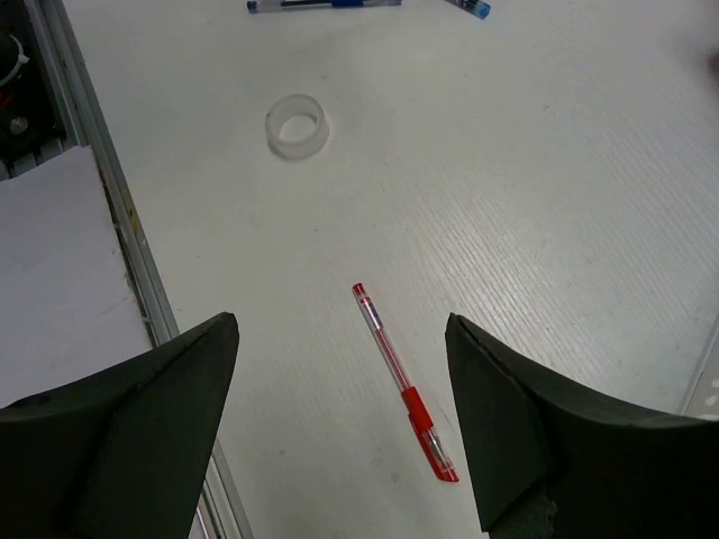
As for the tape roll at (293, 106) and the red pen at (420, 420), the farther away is the tape roll.
